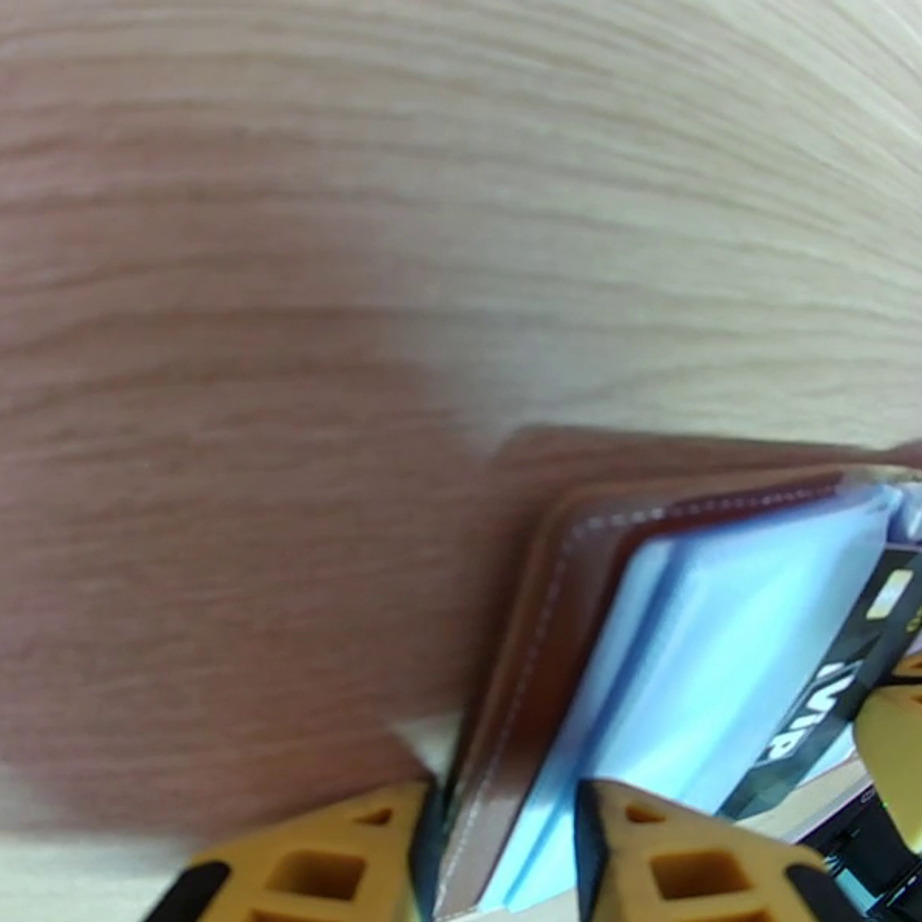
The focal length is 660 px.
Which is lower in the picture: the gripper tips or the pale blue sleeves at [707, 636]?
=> The gripper tips
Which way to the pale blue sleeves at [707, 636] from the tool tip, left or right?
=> Right
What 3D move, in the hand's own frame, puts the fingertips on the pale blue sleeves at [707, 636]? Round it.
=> Right by 3 cm, up by 3 cm and forward by 1 cm
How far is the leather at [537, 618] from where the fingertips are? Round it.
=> 4 cm
